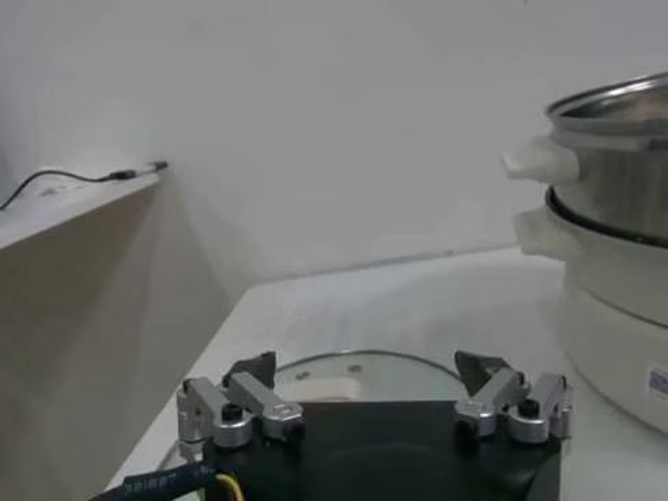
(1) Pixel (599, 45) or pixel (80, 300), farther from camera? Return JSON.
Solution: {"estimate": "pixel (80, 300)"}
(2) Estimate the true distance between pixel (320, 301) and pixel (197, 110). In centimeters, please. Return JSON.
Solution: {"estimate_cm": 34.3}
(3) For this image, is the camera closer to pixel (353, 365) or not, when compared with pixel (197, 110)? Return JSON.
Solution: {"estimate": true}
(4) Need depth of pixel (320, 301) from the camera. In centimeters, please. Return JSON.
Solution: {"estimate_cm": 62.2}
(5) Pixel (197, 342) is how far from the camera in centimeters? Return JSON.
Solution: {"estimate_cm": 81.7}
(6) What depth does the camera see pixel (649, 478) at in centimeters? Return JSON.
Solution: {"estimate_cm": 27.4}
